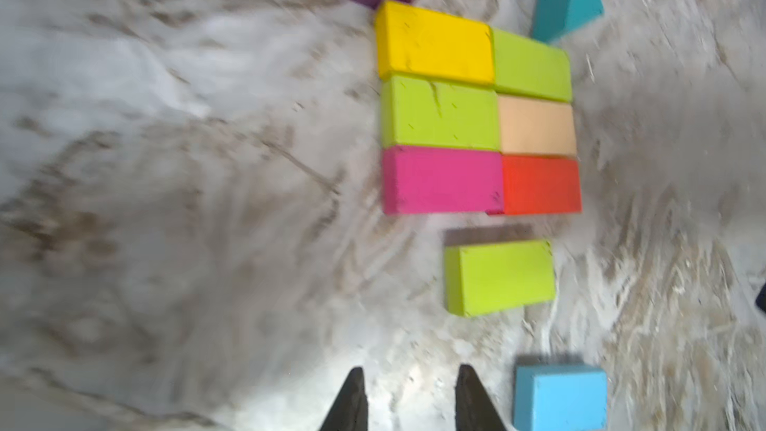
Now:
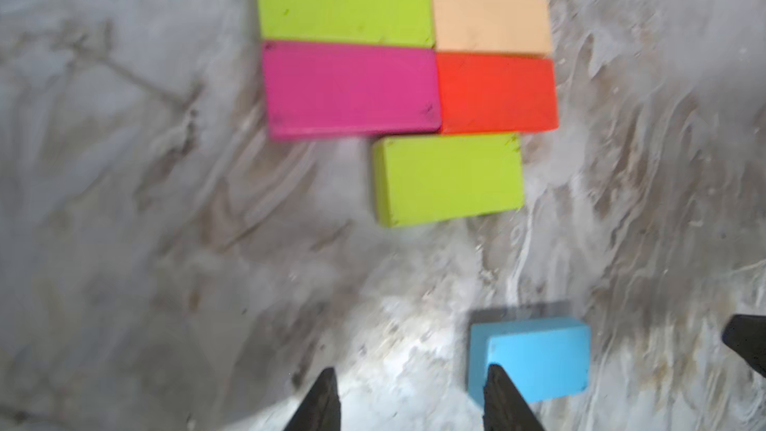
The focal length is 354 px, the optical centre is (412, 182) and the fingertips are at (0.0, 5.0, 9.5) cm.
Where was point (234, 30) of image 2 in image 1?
[365, 133]
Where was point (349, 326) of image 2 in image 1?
[430, 363]
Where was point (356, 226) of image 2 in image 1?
[438, 281]
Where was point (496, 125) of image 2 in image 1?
[540, 208]
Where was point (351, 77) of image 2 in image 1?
[448, 172]
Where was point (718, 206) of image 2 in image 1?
[694, 276]
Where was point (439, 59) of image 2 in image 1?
[504, 159]
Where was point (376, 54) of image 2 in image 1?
[465, 156]
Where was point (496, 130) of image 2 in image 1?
[540, 212]
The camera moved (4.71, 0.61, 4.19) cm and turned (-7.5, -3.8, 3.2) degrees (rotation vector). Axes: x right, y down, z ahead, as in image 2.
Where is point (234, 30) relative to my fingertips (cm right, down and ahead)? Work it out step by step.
In image 1: (365, 133)
Lens distortion: small
Without the rotation = (365, 133) rotated by (7.5, 3.8, -3.2) degrees = (384, 87)
Disparity in x = 384 - 234 = 150 px
Pixels from centre = 384 - 412 = -28 px
Depth = (focal length * move right - pixels from centre * move ahead) / disparity = (354 * 4.71 - (-28) * 4.19) / 150 = (1667.34 - (-117.32)) / 150 = 1784.66 / 150 = 11.9 cm
Right of the camera ~ -6.0 cm
Down from the camera ~ -4.8 cm
Offset = (right, down, depth) - fingertips = (-6.0, -4.8, 11.9) - (0.0, 5.0, 9.5) = (-6.0, -9.8, 2.4) cm
If I closed now, would that point be between the fingertips? no
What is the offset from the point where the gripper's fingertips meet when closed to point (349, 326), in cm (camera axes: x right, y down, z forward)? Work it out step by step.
In image 1: (430, 363)
Lens distortion: small
Without the rotation = (430, 363) rotated by (7.5, 3.8, -3.2) degrees = (460, 307)
Disparity in x = 460 - 349 = 111 px
Pixels from centre = 460 - 412 = 48 px
Depth = (focal length * move right - pixels from centre * move ahead) / disparity = (354 * 4.71 - 48 * 4.19) / 111 = (1667.34 - 201.12) / 111 = 1466.22 / 111 = 13.2 cm
Right of the camera ~ -2.3 cm
Down from the camera ~ 5.0 cm
Offset = (right, down, depth) - fingertips = (-2.3, 5.0, 13.2) - (0.0, 5.0, 9.5) = (-2.3, 0.0, 3.7) cm
If I closed now, would that point be between the fingertips? no
